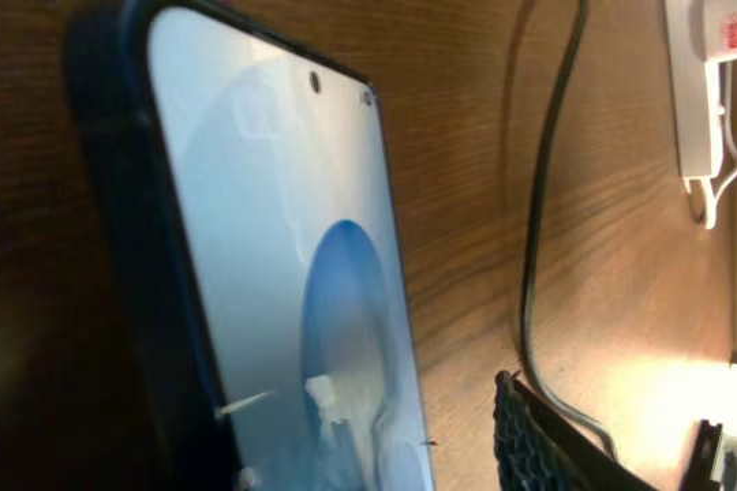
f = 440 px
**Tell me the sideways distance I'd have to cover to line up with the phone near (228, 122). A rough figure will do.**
Left: 3 cm

